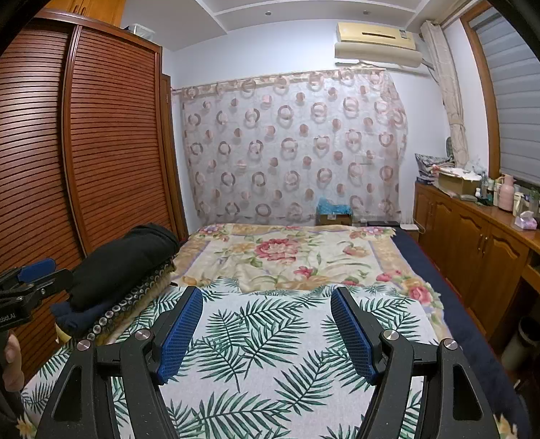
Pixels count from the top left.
[request] I want to know how far the curtain @ (290,149) is from the camera. [cm] Leave out the unit.
[reply] 210
[request] whats closer to the camera the slatted wooden wardrobe @ (99,149) or the floral blanket @ (286,254)
[reply] slatted wooden wardrobe
[request] Could you figure out which of the box @ (335,212) and the black garment @ (124,265) is farther away?
[reply] box
[request] distance from camera to point (86,277) (cm)? Leave out the unit.
[reply] 32
[request] distance from camera to point (403,172) (cm)? Leave out the unit.
[reply] 198
[request] Measure how far the black garment @ (124,265) and the floral blanket @ (286,254) are from each other. [cm] Leave out the unit.
[reply] 92
[request] Would point (445,149) be more than 89 cm from the camera in this shot?
[reply] yes
[request] Estimate the true distance between the slatted wooden wardrobe @ (99,149) and the curtain @ (290,149). [cm] Leave out the unit.
[reply] 168
